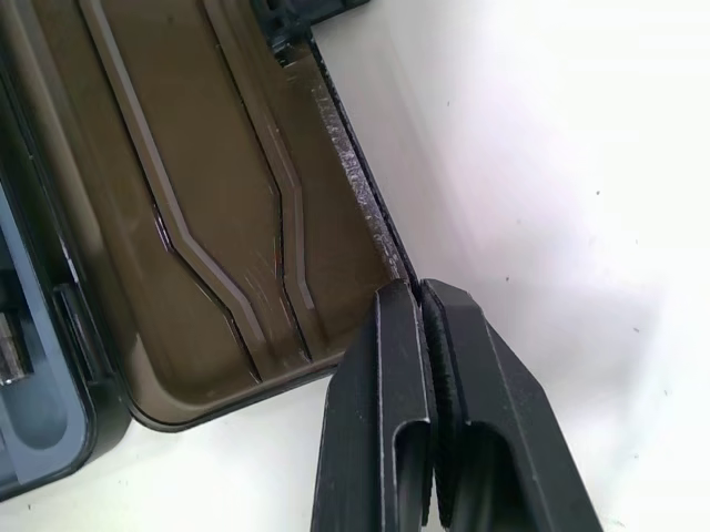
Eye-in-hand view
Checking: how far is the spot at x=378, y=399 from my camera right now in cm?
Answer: 6.2 cm
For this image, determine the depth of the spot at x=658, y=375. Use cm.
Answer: 10.2 cm
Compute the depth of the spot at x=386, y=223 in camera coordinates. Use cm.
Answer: 10.1 cm
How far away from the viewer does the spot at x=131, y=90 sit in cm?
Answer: 11.0 cm
